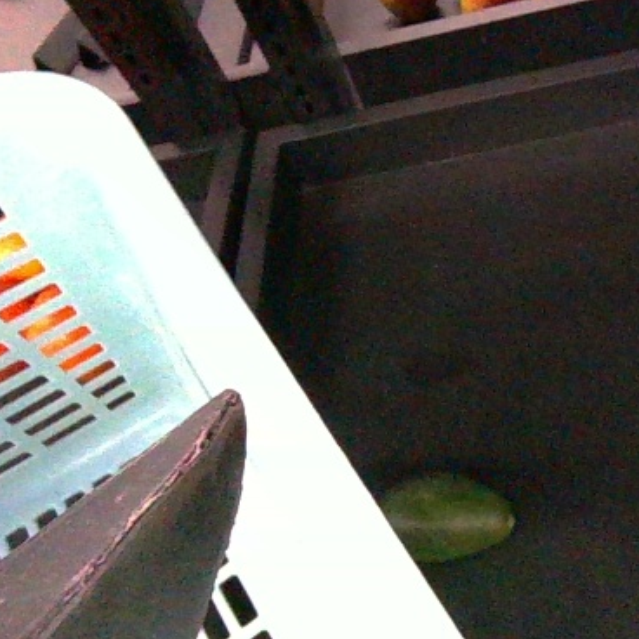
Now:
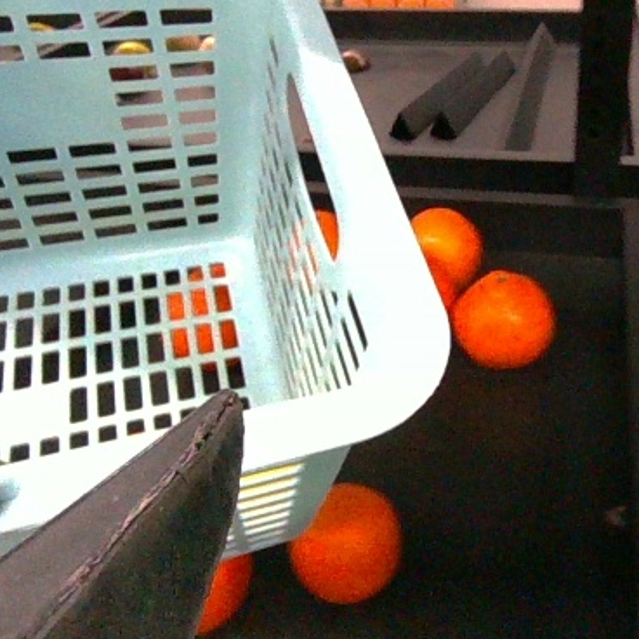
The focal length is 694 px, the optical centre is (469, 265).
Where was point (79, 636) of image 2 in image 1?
on the gripper
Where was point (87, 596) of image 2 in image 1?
on the gripper
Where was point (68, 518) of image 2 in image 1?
on the gripper
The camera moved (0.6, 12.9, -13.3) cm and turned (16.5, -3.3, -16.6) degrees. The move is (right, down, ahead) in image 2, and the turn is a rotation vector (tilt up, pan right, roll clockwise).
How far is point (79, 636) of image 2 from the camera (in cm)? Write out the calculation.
In image 1: it moves with the camera, so can't triangulate
Depth ≈ 6.5 cm
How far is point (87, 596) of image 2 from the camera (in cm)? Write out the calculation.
In image 1: it moves with the camera, so can't triangulate
Depth ≈ 6.5 cm
